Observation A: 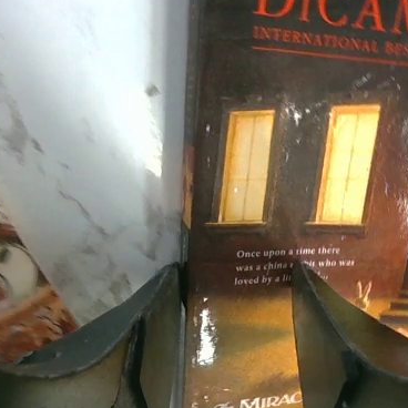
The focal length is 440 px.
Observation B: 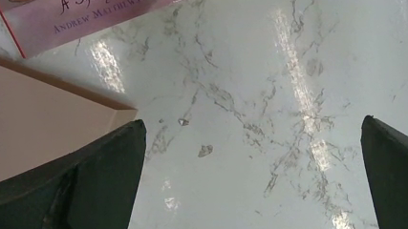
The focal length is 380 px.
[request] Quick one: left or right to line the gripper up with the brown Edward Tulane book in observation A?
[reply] Right.
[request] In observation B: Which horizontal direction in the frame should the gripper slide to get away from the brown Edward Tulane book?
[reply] Right.
